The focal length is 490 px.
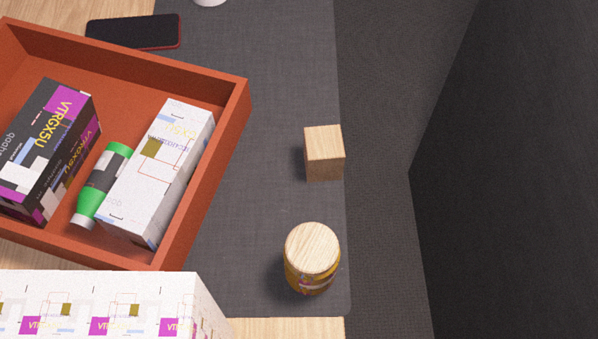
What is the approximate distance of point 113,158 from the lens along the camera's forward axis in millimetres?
667

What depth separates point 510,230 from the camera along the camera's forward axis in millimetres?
929

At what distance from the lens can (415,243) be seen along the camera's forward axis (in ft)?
5.29

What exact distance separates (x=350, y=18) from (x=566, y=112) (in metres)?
1.48

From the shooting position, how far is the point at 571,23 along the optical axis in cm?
70.8

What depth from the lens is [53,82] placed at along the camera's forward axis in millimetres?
642

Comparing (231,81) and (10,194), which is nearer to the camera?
(10,194)

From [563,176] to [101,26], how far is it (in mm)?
781

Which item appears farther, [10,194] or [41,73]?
[41,73]

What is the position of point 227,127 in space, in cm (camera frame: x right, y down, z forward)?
(-9.7, -5.7, 66.8)

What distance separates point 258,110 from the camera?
76.2 centimetres

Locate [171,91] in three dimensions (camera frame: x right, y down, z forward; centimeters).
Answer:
(-19.8, -12.2, 76.8)

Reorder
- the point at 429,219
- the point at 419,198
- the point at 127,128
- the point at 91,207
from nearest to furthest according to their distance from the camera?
the point at 91,207, the point at 127,128, the point at 429,219, the point at 419,198

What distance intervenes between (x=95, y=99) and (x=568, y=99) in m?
0.71

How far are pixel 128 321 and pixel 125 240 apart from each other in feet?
1.00

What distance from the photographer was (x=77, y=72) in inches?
31.27

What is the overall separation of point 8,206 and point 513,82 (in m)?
0.83

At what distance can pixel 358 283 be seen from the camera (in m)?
1.55

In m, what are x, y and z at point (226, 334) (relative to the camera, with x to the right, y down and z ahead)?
(-0.080, 0.180, 0.540)

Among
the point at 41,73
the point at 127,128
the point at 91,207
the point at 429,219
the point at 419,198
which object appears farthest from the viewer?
the point at 419,198

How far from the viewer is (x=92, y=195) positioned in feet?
2.10

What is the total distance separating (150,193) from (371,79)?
144.6cm
